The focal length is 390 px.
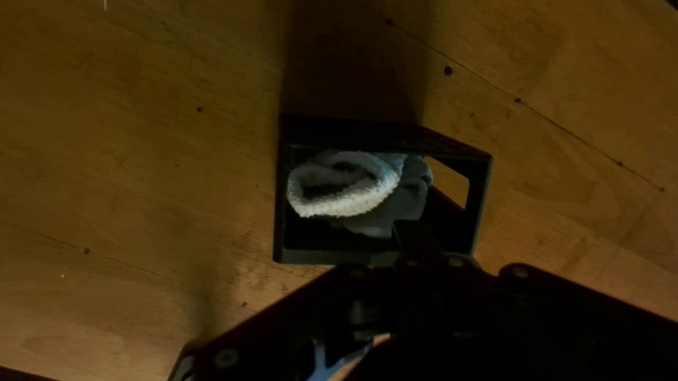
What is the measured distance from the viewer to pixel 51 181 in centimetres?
33.6

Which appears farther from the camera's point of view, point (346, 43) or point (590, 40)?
point (590, 40)

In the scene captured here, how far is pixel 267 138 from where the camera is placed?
35.0 centimetres

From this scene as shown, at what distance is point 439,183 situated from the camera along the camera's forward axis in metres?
0.386

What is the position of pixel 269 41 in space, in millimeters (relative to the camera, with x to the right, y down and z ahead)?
(-59, -127, 325)

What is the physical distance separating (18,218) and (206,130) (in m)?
0.183

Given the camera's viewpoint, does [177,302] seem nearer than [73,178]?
No

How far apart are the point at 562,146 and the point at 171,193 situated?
1.259 ft

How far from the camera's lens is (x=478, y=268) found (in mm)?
126

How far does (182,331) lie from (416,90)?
0.334 metres

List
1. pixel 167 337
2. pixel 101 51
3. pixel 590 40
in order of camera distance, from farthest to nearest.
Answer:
pixel 167 337 → pixel 590 40 → pixel 101 51

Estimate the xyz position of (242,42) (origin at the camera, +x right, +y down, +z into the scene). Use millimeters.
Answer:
(-81, -125, 322)

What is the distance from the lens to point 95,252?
1.185 ft

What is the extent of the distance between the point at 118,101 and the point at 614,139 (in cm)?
47.3

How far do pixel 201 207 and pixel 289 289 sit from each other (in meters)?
0.123

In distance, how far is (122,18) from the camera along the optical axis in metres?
0.305

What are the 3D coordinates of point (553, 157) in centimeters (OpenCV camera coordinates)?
(21.8, -3.6, 39.7)

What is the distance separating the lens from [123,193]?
1.141 ft

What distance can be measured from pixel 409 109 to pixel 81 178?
29.7cm

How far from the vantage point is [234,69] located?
0.327 m

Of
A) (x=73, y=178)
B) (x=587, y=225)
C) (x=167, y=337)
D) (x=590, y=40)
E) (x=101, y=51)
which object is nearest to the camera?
(x=101, y=51)

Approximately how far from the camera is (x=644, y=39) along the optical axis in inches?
14.64
